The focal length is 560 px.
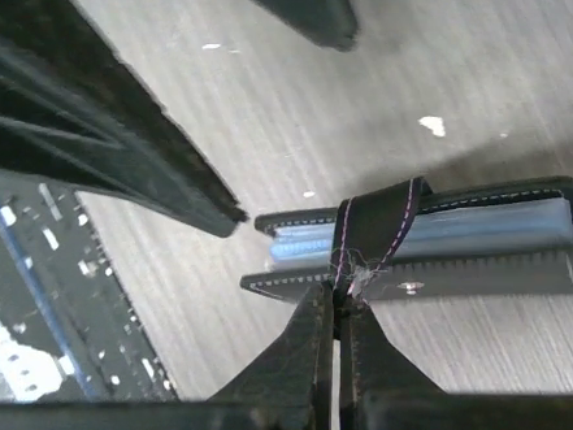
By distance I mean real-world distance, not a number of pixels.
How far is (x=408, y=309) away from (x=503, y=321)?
0.040 metres

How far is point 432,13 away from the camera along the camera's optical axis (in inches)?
8.19

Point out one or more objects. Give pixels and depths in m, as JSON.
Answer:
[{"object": "card holder", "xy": [456, 251], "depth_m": 0.155}]

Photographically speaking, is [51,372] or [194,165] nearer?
[194,165]

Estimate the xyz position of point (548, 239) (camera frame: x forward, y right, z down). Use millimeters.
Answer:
(147, 72, 7)

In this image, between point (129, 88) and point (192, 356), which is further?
point (192, 356)

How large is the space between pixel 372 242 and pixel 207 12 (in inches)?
6.13

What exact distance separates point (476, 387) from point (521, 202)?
109mm

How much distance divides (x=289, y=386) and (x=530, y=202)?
10.2 centimetres

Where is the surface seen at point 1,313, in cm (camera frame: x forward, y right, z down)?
(36.2, -17.3, 6.1)

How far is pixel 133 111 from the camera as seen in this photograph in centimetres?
12.1

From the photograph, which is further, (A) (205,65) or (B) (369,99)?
(A) (205,65)

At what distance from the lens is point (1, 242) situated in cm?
34.9

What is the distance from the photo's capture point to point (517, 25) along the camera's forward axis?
0.638 feet

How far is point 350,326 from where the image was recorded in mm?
115

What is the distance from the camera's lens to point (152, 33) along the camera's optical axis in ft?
0.885

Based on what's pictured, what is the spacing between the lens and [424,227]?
0.522 feet

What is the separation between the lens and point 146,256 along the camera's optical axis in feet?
0.992
